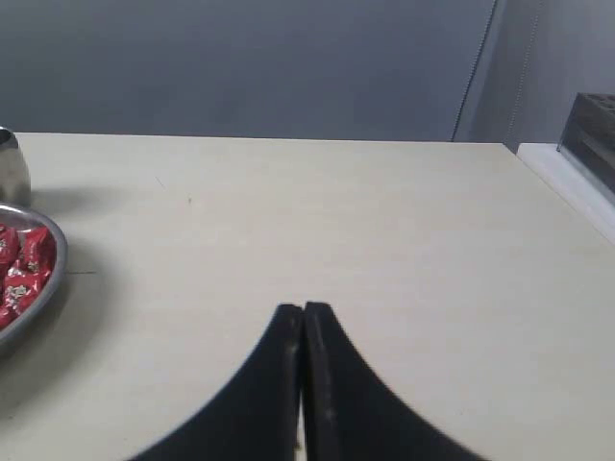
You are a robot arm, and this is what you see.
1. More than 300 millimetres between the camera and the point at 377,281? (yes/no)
yes
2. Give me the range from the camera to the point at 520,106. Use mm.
920 millimetres
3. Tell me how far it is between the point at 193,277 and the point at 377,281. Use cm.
16.3 centimetres
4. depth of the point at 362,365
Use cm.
8.7 centimetres
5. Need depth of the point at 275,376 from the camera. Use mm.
81 millimetres
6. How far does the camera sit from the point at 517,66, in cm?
91.7 centimetres
